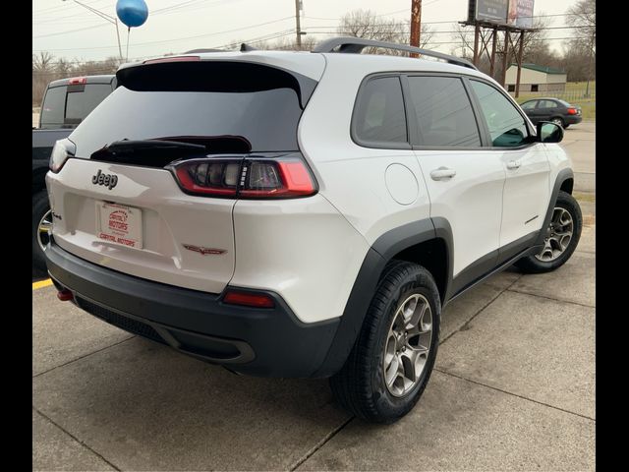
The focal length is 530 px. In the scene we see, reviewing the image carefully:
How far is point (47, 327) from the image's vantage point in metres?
3.77

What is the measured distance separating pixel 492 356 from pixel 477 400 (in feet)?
1.86

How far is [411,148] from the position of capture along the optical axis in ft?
8.80

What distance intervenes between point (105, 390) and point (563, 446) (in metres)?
2.36

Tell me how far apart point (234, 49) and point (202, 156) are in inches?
28.8

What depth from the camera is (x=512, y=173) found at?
3596mm

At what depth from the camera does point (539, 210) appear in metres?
4.16

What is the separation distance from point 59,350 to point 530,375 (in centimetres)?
292

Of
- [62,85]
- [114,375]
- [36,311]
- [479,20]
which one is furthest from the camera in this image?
[479,20]

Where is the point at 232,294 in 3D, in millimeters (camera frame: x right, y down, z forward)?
(-305, 218, 1986)

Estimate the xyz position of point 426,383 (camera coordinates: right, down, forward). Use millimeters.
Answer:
(588, 780, 2816)

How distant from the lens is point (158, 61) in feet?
8.12

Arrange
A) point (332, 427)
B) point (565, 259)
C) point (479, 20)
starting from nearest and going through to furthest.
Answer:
point (332, 427) → point (565, 259) → point (479, 20)

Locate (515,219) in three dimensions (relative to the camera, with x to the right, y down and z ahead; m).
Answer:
(1.42, -0.11, 3.76)

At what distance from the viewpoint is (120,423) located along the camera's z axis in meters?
2.64

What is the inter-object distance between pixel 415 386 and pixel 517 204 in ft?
5.53

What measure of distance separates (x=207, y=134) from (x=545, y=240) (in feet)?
12.2

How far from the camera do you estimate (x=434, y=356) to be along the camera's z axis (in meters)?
2.86

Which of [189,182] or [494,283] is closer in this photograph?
[189,182]

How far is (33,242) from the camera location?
4816 mm

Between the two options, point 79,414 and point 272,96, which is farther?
point 79,414

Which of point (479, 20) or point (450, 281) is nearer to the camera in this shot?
point (450, 281)

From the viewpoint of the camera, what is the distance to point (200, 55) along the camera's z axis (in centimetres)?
237
